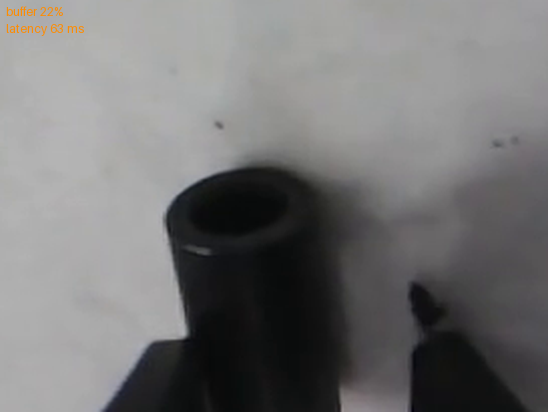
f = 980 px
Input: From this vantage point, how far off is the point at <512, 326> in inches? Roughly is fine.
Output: 5
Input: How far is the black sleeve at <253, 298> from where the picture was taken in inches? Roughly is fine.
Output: 4
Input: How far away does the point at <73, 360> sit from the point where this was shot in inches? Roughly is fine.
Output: 7
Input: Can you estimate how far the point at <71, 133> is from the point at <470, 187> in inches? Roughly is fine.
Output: 2
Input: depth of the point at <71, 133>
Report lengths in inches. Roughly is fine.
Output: 6
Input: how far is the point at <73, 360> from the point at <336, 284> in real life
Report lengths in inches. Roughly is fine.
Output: 2
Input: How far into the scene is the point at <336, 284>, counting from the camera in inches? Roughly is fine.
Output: 5
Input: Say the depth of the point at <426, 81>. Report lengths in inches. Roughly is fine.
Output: 4
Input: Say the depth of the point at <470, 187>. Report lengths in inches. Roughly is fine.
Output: 4
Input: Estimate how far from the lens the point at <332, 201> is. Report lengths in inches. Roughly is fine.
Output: 5
